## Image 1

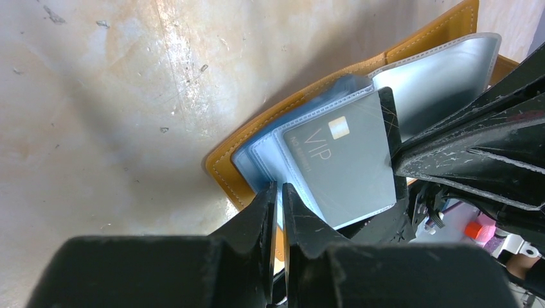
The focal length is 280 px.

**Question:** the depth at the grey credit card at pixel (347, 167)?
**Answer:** 14.9 centimeters.

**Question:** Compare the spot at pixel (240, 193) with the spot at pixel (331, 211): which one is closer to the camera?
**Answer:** The spot at pixel (240, 193).

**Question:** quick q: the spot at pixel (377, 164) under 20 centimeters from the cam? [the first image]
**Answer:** Yes.

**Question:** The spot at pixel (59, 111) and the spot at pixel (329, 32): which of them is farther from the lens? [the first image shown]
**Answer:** The spot at pixel (329, 32).

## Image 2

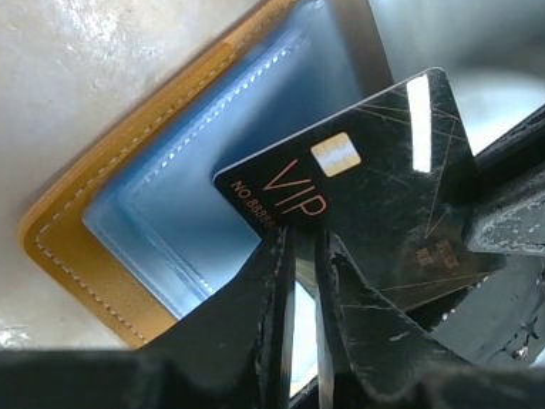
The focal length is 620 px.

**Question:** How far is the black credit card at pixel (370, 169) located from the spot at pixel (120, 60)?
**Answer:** 6.0 centimeters.

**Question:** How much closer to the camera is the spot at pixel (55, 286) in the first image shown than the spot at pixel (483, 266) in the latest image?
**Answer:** 13.4 centimeters.

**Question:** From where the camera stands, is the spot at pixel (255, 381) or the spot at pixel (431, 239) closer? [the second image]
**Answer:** The spot at pixel (255, 381).

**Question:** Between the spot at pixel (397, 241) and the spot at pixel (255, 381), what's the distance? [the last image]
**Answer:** 8.3 centimeters.

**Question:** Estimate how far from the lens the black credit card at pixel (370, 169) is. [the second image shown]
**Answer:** 14.1 centimeters.

